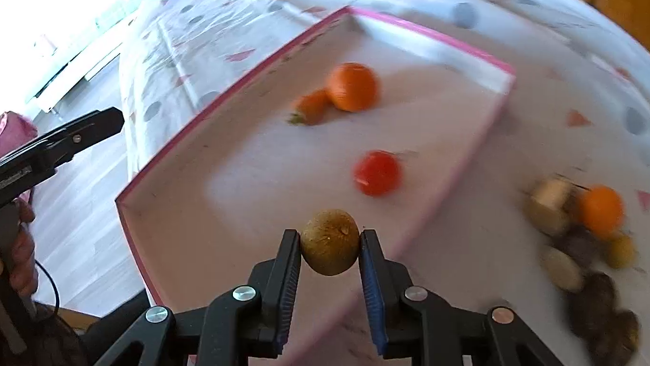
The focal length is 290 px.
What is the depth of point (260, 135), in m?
0.240
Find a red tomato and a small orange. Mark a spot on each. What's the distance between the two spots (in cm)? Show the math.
Red tomato: at (378, 172), depth ≈ 17.5 cm
Small orange: at (352, 82), depth ≈ 20.8 cm
Offset in the image plane ≈ 6.6 cm
Depth offset = 20.8 - 17.5 = 3.3 cm
Straight-line distance = √(offset in the image plane² + depth offset²) = √(6.6² + 3.3²) = 7.4 cm
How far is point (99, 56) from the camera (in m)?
1.835
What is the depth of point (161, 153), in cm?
21.7
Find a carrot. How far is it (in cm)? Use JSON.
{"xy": [310, 108], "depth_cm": 22.3}
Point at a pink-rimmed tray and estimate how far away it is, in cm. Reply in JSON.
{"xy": [210, 206], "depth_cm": 21.2}
